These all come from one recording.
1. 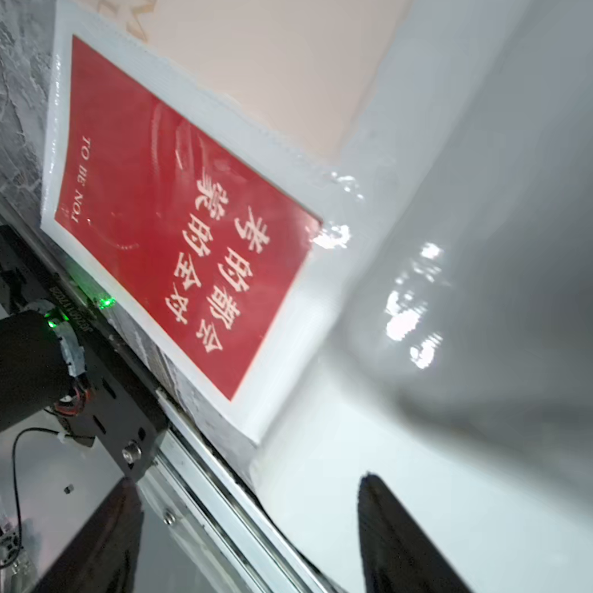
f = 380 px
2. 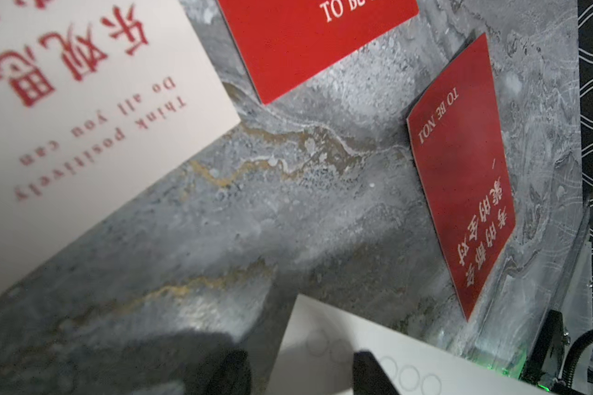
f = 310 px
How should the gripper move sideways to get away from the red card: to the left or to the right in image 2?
Left.
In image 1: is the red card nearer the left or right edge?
Left.
